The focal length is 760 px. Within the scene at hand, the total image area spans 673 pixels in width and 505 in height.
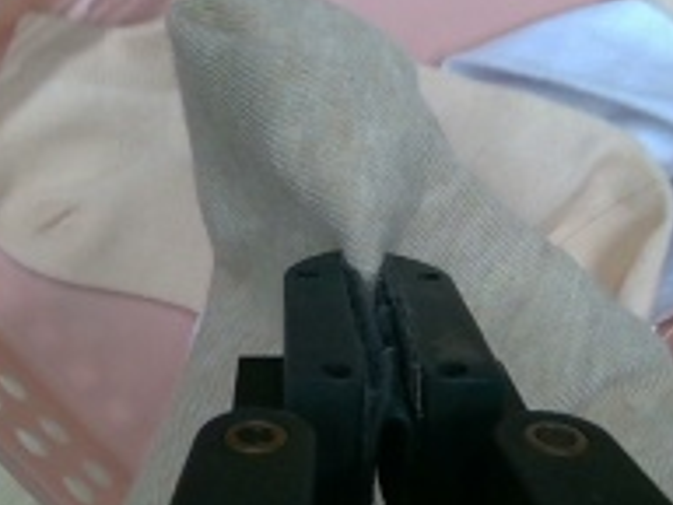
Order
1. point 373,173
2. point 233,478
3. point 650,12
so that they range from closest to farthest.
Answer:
point 233,478
point 373,173
point 650,12

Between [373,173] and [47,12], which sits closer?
[373,173]

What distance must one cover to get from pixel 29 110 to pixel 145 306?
6.1 cm

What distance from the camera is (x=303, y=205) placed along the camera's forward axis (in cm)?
12.5

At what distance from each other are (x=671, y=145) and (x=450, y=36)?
0.068 m

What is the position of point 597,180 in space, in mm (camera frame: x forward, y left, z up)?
(193, -65, 18)

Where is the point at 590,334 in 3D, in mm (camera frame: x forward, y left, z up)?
(142, -46, -15)

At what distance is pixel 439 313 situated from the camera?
0.311 feet

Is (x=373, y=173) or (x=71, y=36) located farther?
(x=71, y=36)

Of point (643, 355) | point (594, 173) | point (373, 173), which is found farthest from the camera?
point (594, 173)

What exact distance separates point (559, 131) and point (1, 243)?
149 mm

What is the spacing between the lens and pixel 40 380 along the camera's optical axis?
7.93 inches

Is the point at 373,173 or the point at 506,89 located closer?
the point at 373,173

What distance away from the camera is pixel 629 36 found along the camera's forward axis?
21.7 centimetres

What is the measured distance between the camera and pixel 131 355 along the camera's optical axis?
206 mm

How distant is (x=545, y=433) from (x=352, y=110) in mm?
64

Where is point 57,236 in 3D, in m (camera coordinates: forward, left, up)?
(0.203, 0.076, 0.004)

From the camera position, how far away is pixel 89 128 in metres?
0.204

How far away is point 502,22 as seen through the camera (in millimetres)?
224

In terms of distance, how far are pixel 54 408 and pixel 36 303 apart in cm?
3.0

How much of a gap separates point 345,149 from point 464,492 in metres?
0.059

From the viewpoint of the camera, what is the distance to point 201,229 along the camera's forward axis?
20.4cm

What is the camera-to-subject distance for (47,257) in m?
0.204
